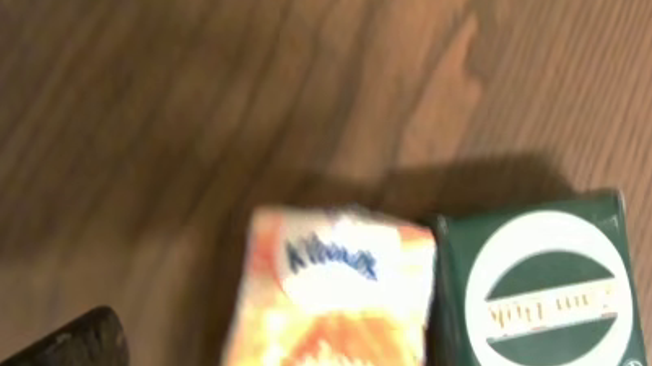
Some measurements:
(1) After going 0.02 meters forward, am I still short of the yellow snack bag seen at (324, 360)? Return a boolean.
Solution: true
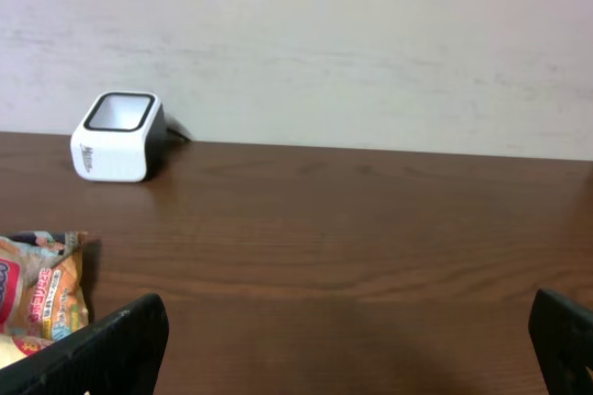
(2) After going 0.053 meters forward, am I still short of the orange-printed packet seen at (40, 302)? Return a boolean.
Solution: true
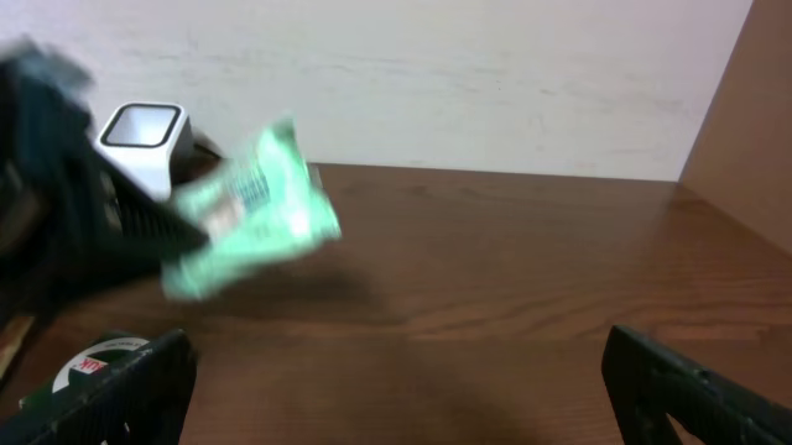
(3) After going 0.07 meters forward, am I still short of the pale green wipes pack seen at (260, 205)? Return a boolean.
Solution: true
